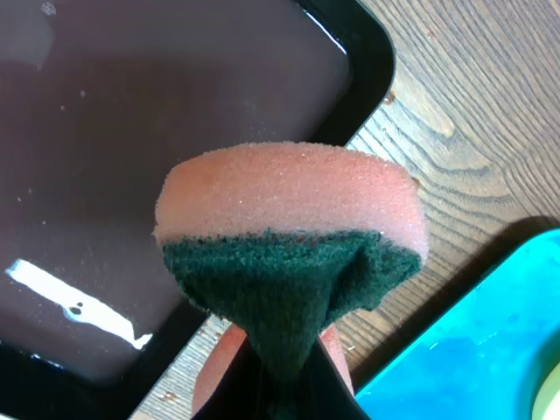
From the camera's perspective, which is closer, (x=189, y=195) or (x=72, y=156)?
(x=189, y=195)

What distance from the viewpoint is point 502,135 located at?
0.802 feet

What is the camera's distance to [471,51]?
0.224 meters

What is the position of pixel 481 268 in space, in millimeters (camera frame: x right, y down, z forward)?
(147, 43, 274)

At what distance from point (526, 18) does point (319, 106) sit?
0.453ft

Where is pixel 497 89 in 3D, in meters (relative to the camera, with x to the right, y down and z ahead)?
(0.136, -0.075, 0.234)

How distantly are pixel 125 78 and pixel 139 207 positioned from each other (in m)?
0.069

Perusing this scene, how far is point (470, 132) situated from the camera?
240mm

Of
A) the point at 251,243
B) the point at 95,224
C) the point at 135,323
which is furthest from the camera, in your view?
the point at 135,323

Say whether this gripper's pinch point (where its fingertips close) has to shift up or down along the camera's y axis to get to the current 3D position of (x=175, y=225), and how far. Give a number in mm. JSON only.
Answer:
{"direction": "up", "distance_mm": 31}

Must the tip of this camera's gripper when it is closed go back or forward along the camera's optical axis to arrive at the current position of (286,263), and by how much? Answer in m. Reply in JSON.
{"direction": "back", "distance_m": 0.029}

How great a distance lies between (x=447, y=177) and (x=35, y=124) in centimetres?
24.2

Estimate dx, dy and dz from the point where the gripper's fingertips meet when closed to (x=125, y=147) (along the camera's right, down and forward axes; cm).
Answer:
(-8.3, -6.8, 11.0)

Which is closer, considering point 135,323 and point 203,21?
point 203,21

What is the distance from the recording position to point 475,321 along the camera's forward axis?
285 millimetres

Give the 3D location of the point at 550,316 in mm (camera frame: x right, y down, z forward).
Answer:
(215, 85, 298)

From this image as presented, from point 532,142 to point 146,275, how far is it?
264 mm

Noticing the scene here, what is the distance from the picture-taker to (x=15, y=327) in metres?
0.224

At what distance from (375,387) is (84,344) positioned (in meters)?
0.207

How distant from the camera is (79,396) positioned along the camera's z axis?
0.232 meters

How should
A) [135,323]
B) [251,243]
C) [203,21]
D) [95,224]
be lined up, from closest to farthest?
[251,243], [203,21], [95,224], [135,323]

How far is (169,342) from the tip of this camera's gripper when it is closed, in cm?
15.1

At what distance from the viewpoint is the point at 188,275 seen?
0.224 ft

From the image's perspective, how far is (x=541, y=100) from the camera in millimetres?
242

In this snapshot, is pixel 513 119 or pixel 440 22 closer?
pixel 440 22

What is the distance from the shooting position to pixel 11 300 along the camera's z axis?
0.718 ft

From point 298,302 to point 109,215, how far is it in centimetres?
17.8
